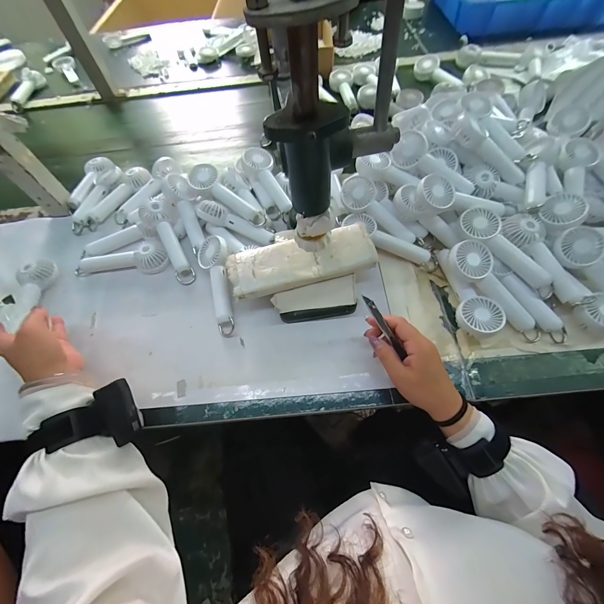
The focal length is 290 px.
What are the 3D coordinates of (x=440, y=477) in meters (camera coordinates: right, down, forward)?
(0.163, 0.206, 0.346)

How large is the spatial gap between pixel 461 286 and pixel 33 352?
0.552 meters

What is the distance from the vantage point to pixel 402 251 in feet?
1.555

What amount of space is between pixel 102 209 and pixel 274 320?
41.5 cm

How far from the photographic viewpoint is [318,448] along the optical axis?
53.9 centimetres

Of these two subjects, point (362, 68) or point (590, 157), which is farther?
point (362, 68)

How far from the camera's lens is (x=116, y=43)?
959 millimetres

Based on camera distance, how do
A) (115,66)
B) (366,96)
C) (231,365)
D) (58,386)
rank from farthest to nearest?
(115,66) > (366,96) > (231,365) > (58,386)

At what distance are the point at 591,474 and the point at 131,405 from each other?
0.792m

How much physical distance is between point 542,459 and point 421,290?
9.62 inches

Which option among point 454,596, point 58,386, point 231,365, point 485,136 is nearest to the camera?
point 454,596

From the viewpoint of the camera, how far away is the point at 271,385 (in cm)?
40.7

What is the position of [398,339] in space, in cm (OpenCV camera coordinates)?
(12.2, 4.8, 37.1)

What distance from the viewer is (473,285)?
419 mm

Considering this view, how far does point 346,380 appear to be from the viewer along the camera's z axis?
0.404m

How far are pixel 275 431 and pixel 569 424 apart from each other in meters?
0.560

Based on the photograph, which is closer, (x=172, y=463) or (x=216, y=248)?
(x=216, y=248)

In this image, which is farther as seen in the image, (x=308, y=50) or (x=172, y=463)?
(x=172, y=463)

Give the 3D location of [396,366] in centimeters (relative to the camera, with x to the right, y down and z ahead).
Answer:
(11.3, 7.7, 35.0)

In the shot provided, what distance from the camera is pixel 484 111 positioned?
492 mm

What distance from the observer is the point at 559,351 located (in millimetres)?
400

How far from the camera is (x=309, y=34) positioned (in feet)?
0.658

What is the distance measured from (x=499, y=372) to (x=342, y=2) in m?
0.422
